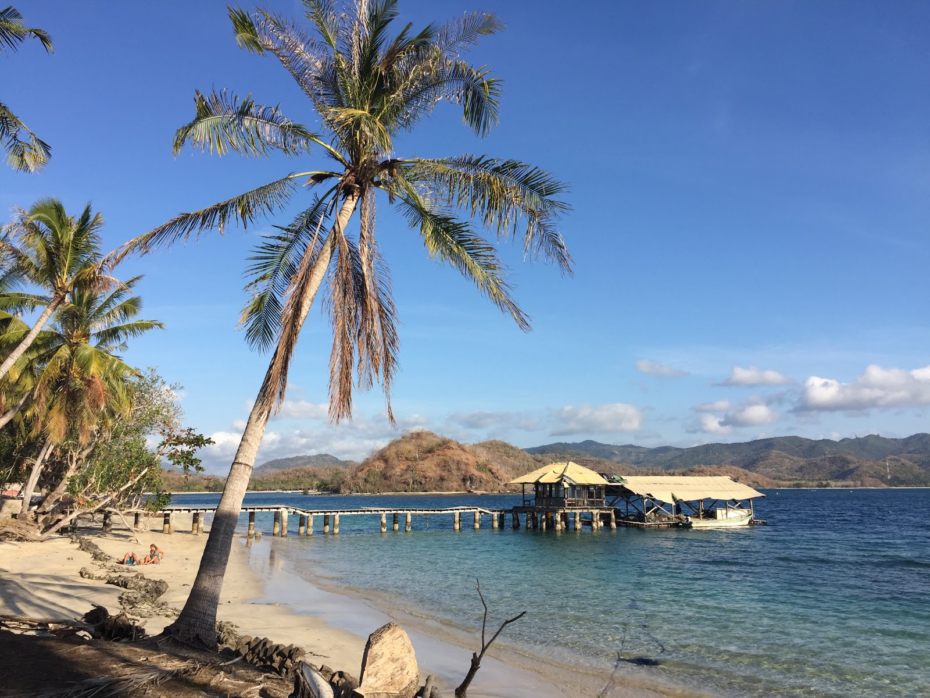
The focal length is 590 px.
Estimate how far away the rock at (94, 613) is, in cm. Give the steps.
Endpoints: (85, 623), (106, 608)
Real span ≈ 30.5 cm
Span in the image = √((106 − 85)² + (623 − 608)²) = 26 px
Distance from the camera = focal length × real span / span in the image = 590 × 30.5 / 26 = 692.1 cm
